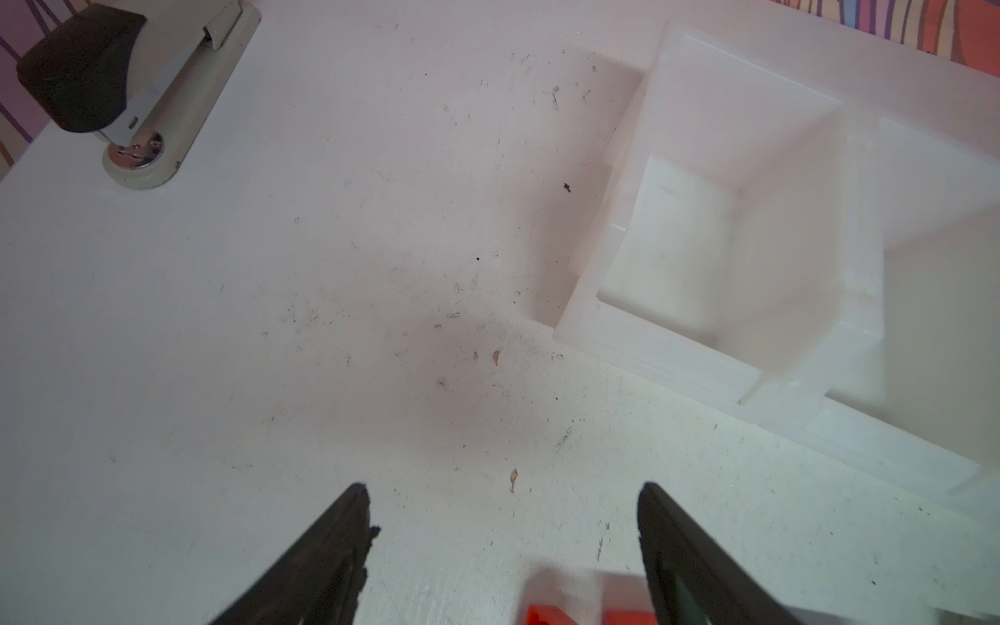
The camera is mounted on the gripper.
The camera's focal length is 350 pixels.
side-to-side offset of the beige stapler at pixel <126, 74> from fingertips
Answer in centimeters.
Maybe 19.8 cm to the left.
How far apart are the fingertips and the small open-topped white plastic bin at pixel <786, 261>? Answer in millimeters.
I estimate 209 mm.
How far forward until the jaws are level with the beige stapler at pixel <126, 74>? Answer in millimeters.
159 mm ahead.
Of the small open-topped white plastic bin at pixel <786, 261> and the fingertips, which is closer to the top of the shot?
The small open-topped white plastic bin at pixel <786, 261> is nearer the top of the shot than the fingertips.
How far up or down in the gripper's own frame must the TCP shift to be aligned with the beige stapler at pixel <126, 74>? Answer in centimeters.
Shift 10.7 cm up.
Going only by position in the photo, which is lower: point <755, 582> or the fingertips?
Point <755, 582> is lower in the photo.
